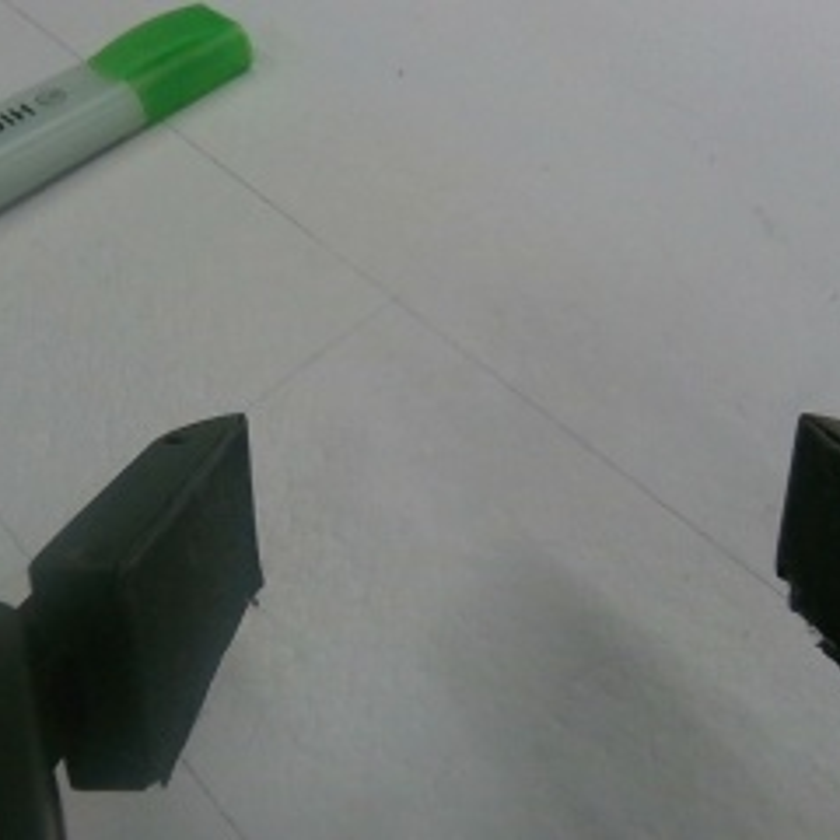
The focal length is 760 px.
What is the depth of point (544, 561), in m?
0.144
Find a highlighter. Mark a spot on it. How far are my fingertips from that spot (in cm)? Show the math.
Where the fingertips would meet: pixel (510, 463), depth: about 11.2 cm
Highlighter: pixel (26, 134), depth: about 18.7 cm
Forward = object depth - fingertip depth = 18.7 - 11.2 = 7.5 cm
Right of the fingertips: about -11.4 cm
Down from the fingertips: about -7.7 cm
Distance = sqrt(forward^2 + right^2 + down^2) = sqrt(7.5^2 + (-11.4)^2 + (-7.7)^2) = 15.7 cm
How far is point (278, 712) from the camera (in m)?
0.128
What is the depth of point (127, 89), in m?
0.200
